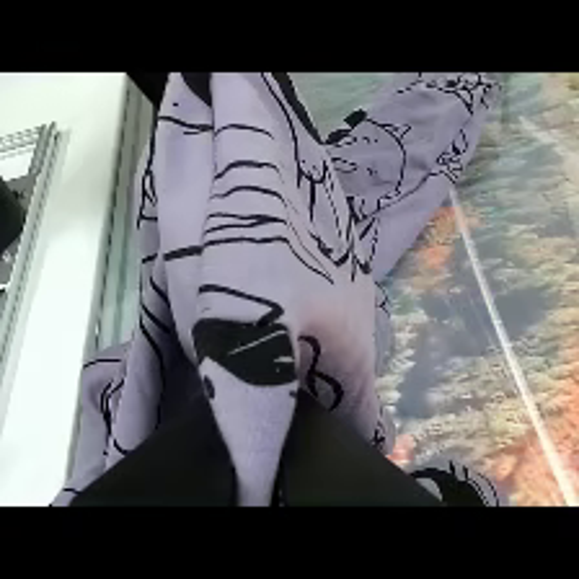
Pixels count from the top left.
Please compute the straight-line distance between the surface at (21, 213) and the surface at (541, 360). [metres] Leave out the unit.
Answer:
0.560
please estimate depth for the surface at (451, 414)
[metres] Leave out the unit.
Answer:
0.390
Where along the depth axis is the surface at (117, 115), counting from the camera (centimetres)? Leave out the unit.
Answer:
82.1
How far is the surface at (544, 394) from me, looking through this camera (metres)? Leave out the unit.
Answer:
0.382
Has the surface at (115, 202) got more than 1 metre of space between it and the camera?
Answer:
No.
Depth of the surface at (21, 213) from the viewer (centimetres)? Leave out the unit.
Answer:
68.3
